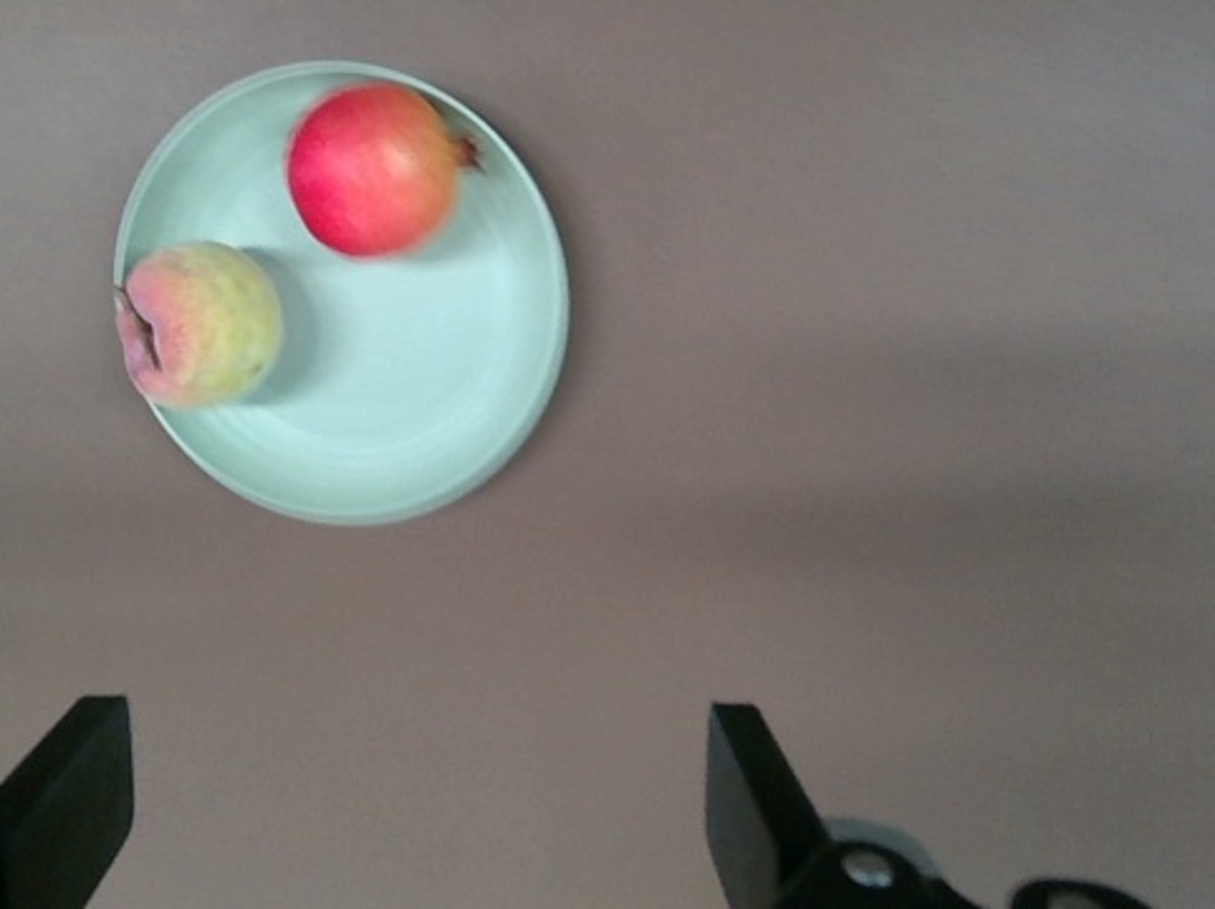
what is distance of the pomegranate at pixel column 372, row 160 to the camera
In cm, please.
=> 41.9 cm
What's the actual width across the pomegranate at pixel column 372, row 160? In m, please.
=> 0.075 m
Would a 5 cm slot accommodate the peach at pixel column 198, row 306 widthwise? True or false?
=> False
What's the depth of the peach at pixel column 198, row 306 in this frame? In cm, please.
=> 44.0 cm
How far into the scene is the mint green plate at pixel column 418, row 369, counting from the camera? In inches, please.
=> 19.9 in
